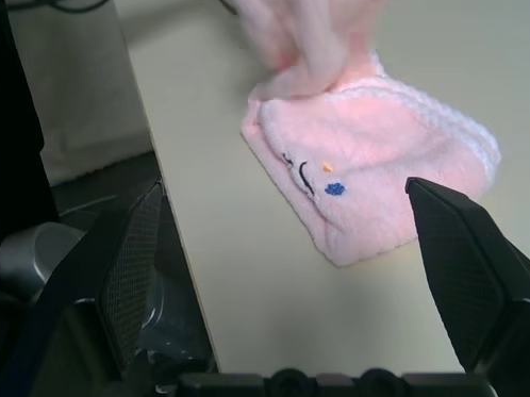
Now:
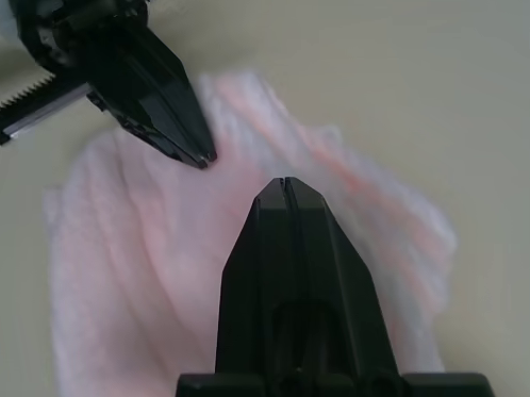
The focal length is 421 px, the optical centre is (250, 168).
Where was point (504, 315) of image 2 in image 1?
[499, 197]
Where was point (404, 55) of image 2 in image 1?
[449, 70]
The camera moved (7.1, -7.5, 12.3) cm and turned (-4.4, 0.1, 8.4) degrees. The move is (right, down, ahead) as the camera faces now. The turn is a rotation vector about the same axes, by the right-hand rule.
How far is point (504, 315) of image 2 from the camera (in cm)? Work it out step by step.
Same point in image 1: (499, 197)
Lens distortion: small
Corrected for the turn = (499, 197) rotated by (4.4, -0.1, -8.4) degrees = (497, 128)
Shift in y = 128 − 315 = -187 px
Pixels from centre = 128 − 168 = -40 px
Depth = (focal length × move down − pixels from centre × move ahead) ÷ shift = (421 × (-7.5) − (-40) × 12.3) ÷ (-187) = (-3157.5 − (-492)) ÷ (-187) = -2665.5 ÷ (-187) = 14.3 cm
